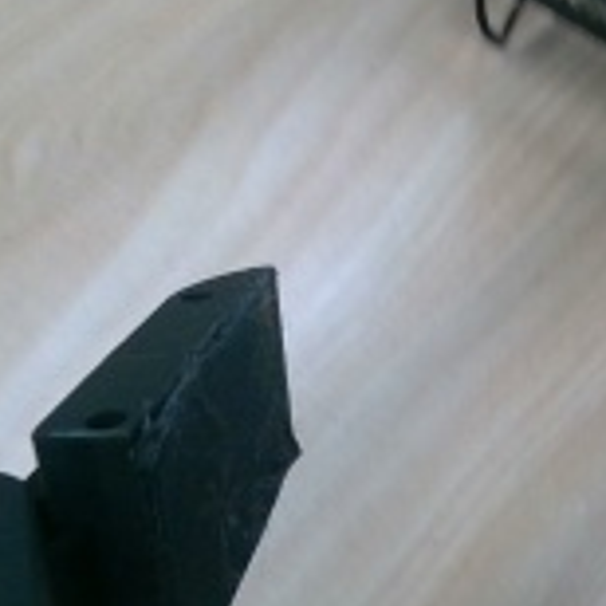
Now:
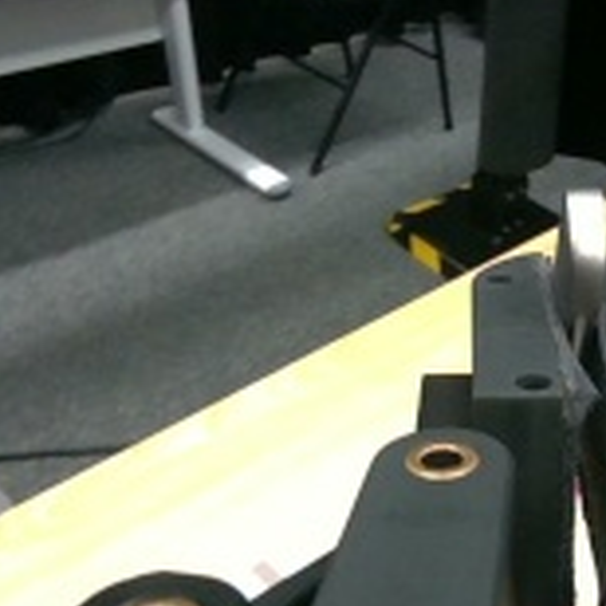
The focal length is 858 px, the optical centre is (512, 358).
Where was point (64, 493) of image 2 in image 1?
out of view
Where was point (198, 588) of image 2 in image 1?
on the gripper
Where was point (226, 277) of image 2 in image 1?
out of view
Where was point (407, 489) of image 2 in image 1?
on the gripper
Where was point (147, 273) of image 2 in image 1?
out of view
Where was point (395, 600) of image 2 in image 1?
on the gripper
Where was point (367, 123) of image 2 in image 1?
out of view
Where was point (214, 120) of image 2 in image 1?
out of view
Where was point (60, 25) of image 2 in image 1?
out of view
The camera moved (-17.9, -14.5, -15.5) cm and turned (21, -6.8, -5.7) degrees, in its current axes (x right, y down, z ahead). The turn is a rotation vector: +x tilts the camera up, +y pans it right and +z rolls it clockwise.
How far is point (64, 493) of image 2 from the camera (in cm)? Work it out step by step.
In image 1: out of view, so can't triangulate
Depth by eye ≈ 44.5 cm
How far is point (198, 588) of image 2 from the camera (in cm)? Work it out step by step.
In image 1: it moves with the camera, so can't triangulate
Depth by eye ≈ 6.2 cm
